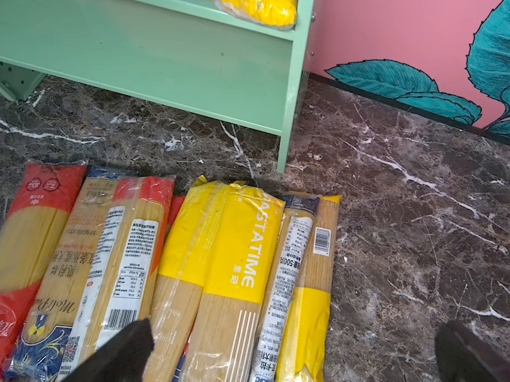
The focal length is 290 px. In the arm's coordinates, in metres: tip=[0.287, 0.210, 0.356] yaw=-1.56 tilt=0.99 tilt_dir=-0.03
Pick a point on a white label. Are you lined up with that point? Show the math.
White label: pixel (266, 357)
Where the gripper would land, going straight down: (275, 345)
Offset right in the picture ≈ -0.010 m
Offset up in the picture ≈ -0.012 m
Picture right, in the arm's axes = (cos(yaw), sin(yaw)) = (cos(-1.56), sin(-1.56)) = (0.011, -1.000)
Picture up, in the arm's axes = (-sin(yaw), cos(yaw)) = (1.000, 0.011)
Move = offset right · picture right + offset up · picture up = -0.010 · (0.011, -1.000) + (-0.012) · (1.000, 0.011) = (-0.012, 0.010) m
New position = tip + move = (0.287, 0.210) + (-0.012, 0.010) = (0.275, 0.220) m
Length of the move = √((-0.012)² + 0.010²) = 0.016 m
Lined up (within 0.02 m)? 0.016 < 0.02, so yes
